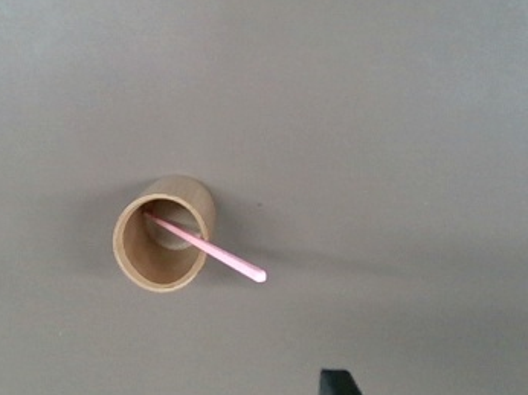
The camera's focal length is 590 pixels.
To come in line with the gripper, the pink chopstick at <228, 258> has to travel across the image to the left.
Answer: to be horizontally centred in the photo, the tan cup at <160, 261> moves right.
